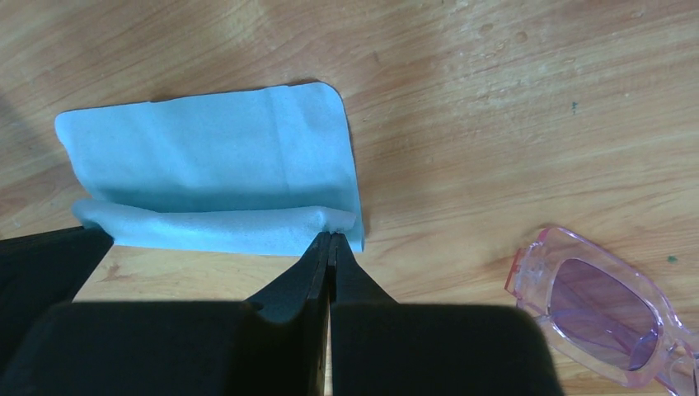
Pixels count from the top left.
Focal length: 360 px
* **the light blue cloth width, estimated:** 3 inches
